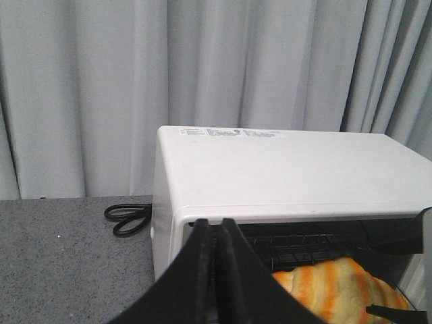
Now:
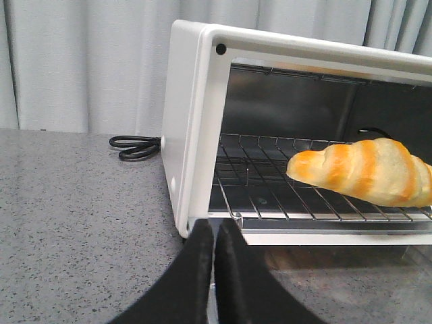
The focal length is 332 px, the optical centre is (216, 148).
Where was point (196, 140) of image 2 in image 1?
hidden
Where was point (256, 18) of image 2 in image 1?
[242, 80]
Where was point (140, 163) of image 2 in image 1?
[133, 237]
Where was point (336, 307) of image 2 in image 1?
out of view
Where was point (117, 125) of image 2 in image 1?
[112, 187]
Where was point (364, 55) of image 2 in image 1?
[321, 214]
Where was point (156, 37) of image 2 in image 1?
[145, 111]
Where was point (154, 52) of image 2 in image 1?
[144, 124]
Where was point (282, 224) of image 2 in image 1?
out of view
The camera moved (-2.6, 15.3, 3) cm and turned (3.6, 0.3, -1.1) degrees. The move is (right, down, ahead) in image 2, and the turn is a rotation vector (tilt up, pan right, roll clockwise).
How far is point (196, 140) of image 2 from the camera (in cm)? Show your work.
In image 1: hidden, so can't triangulate
Depth by eye ≈ 26.2 cm
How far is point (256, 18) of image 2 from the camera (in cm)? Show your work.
In image 1: (242, 80)
Lens distortion: small
Without the rotation = (242, 80) rotated by (-3.6, -0.3, 1.1) degrees = (241, 102)
Disparity in y = 102 − 18 = 84 px
Pixels from centre = 102 − 148 = -46 px
Depth = (focal length × move down − pixels from centre × move ahead) / disparity = (332 × 15.3 − (-46) × 3) / 84 = (5079.6 − (-138)) / 84 = 5217.6 / 84 = 62.1 cm
